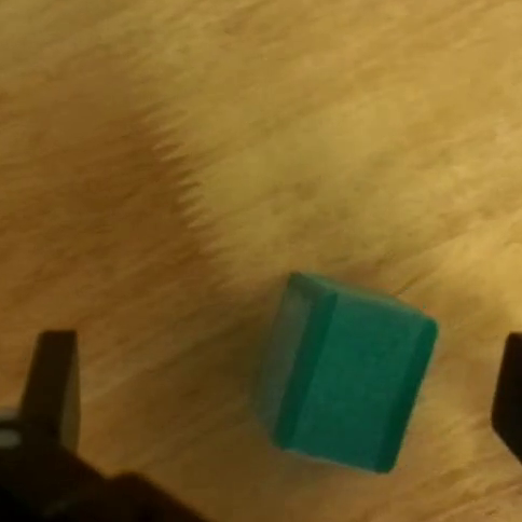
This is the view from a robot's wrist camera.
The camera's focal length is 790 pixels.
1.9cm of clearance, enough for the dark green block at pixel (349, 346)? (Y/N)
N
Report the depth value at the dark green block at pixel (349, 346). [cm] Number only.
15.6
